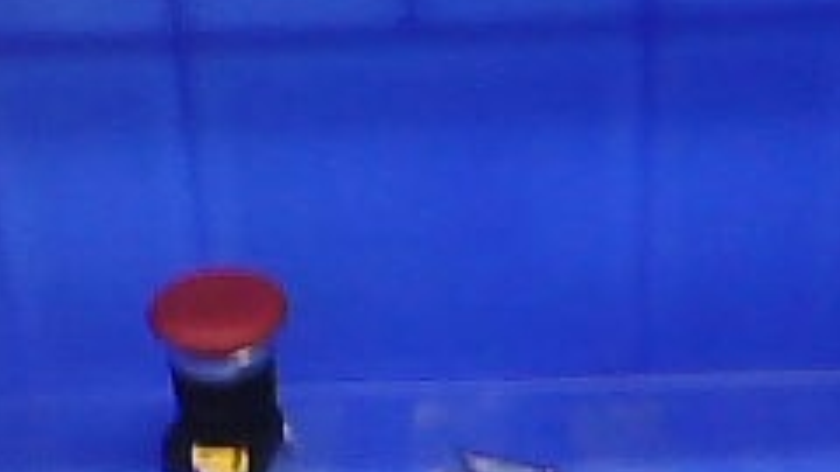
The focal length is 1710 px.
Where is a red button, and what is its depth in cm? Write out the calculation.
Location: (222, 309)
Endpoints: (148, 312), (285, 312)
Span in the image = 285 - 148 = 137 px
Real span ≈ 3.6 cm
Depth = focal length · real span / span in the image = 1710 · 3.6 / 137 = 44.9 cm
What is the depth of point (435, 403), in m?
0.54
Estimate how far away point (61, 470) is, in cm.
51.5
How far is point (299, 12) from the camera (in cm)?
49.1
